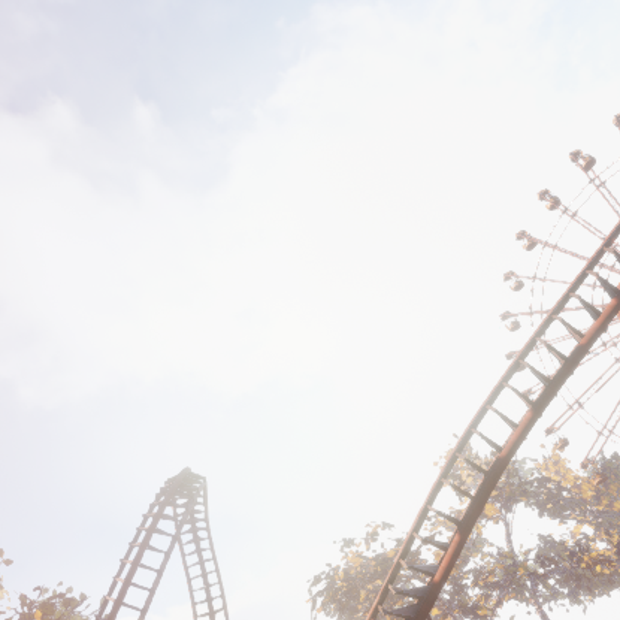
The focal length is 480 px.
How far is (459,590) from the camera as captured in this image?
54096 mm

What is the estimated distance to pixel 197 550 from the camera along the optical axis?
33.5 meters

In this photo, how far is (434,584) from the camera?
48.1 ft

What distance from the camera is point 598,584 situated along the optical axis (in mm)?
67585

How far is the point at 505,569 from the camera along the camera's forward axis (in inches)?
2062

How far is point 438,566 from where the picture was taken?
15.3 meters

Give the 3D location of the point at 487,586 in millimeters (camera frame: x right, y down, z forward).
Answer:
(19976, 31367, 52439)

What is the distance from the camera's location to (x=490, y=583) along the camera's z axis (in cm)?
5540

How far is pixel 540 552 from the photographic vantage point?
74.6 m

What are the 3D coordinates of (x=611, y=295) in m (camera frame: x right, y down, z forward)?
(9.91, -0.39, 16.12)

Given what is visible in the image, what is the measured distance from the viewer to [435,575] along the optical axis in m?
14.8

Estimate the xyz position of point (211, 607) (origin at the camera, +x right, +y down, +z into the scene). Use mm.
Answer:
(-7006, 21192, 32283)
